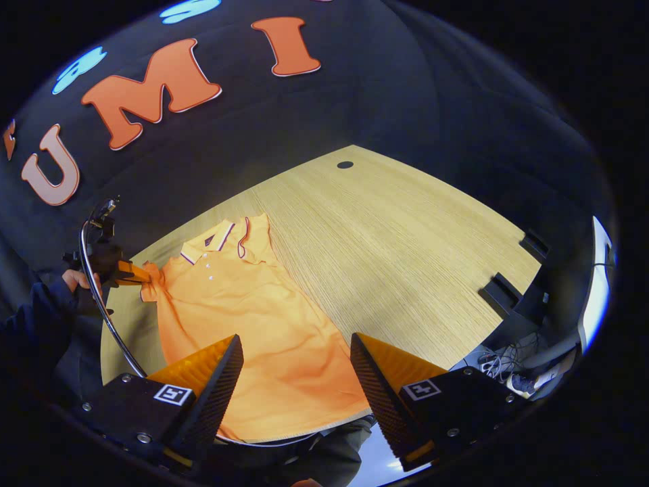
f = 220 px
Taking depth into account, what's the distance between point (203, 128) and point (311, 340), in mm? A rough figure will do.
about 622mm
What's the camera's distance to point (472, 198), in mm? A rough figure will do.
about 424mm
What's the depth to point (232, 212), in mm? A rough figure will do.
about 600mm
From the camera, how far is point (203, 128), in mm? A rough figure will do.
about 446mm
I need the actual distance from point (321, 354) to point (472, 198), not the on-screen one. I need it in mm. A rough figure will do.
about 493mm
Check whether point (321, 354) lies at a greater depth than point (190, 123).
no
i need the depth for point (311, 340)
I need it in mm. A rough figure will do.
about 290mm
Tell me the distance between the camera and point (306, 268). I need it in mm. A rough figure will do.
about 395mm
